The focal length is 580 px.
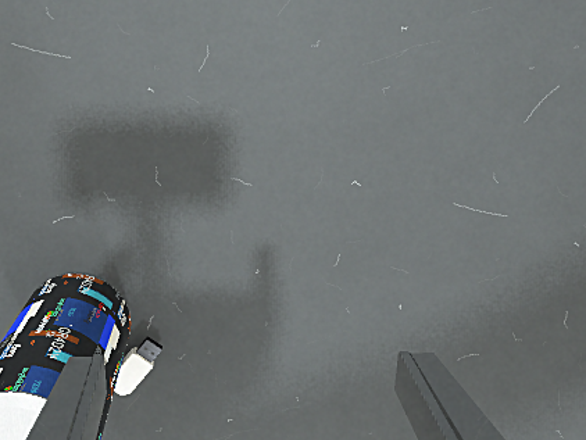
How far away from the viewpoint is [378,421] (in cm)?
41.0

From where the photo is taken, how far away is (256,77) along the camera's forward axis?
0.32 metres

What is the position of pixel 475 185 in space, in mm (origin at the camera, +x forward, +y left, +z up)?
(358, -104, 21)

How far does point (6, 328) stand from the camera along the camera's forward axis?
1.164 feet

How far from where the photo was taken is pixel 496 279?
0.38 m

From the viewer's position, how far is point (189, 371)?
1.249 ft

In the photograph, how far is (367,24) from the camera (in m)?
0.32

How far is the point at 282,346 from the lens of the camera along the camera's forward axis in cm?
38.2

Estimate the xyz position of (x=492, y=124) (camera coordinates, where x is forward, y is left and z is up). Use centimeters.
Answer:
(34.6, -11.1, 5.5)

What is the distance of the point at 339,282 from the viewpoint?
14.57 inches

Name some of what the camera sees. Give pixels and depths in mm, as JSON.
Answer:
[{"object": "USB stick", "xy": [136, 365], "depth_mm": 365}, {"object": "can", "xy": [29, 376], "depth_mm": 248}]
